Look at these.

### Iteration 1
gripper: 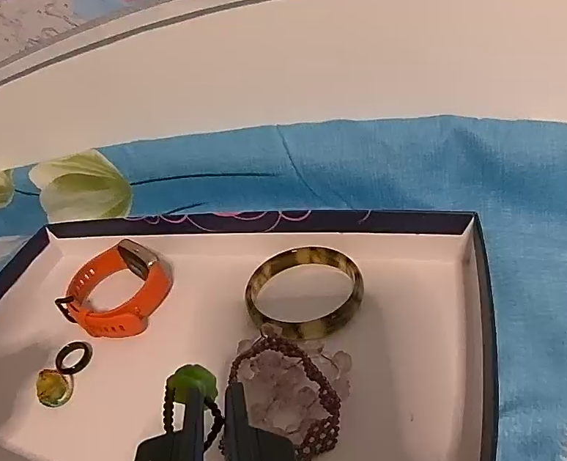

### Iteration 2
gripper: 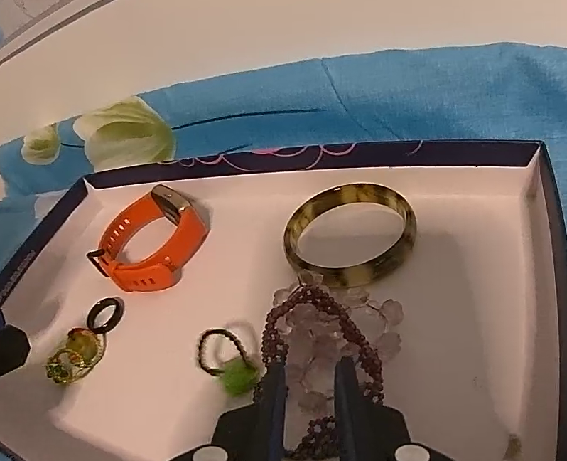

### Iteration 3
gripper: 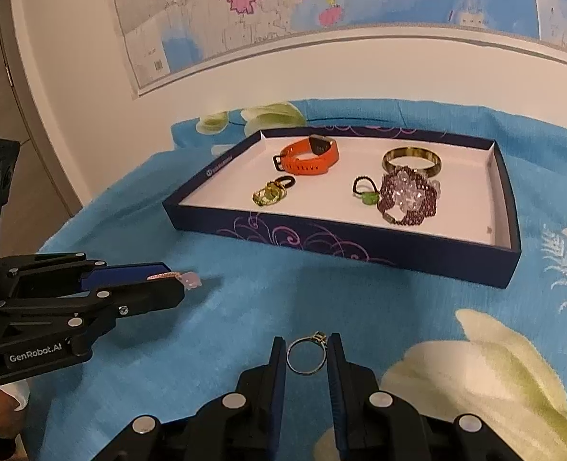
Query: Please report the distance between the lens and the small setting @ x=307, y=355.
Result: 0.145 meters
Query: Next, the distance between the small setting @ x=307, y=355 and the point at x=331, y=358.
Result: 0.052 meters
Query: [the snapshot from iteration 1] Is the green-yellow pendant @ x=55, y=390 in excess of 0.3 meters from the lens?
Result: no
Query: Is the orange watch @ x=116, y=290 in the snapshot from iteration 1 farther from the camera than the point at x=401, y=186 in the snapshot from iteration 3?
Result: yes
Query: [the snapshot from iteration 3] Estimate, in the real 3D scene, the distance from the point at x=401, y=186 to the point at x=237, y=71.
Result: 0.380 meters
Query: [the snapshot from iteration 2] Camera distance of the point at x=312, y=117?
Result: 0.281 meters
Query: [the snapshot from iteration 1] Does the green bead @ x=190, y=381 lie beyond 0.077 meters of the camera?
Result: yes
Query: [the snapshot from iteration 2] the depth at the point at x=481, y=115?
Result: 0.234 meters
